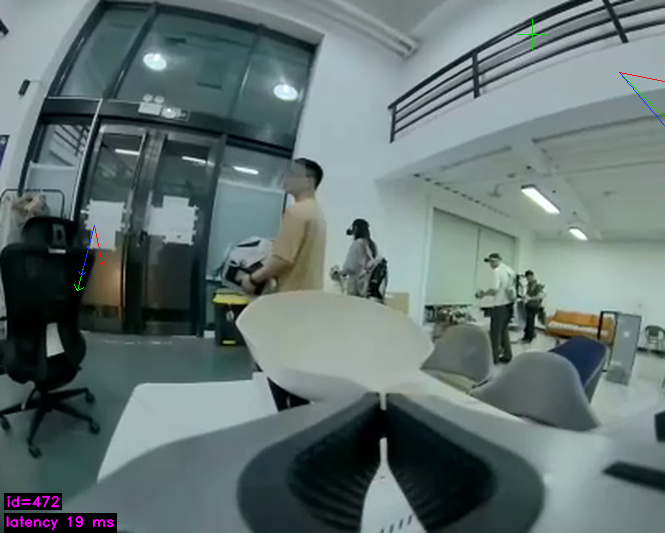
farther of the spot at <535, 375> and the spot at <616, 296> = the spot at <616, 296>
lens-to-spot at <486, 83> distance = 186 centimeters
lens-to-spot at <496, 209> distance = 425 centimeters
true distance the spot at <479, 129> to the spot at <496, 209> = 317 centimeters
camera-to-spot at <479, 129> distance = 180 centimeters
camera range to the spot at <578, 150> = 167 centimeters
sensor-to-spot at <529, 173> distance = 248 centimeters
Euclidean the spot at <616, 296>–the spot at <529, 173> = 388 centimeters
